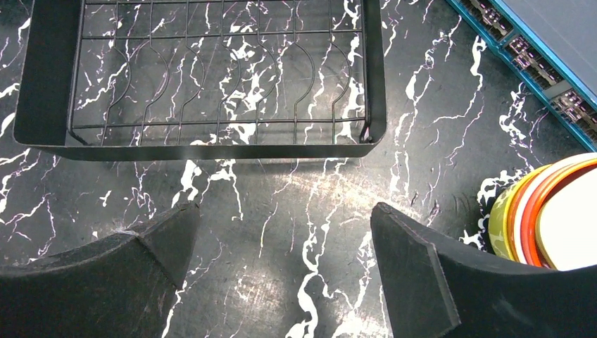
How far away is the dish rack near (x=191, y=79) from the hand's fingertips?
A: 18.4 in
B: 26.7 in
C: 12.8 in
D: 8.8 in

D: 8.8 in

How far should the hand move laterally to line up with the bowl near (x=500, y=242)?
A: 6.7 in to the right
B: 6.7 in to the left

A: 6.7 in to the right

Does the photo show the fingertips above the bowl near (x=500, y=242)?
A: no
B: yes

B: yes

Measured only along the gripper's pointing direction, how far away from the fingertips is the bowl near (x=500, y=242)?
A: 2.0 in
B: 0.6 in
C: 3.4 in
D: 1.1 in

D: 1.1 in

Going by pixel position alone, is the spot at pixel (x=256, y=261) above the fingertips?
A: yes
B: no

B: no

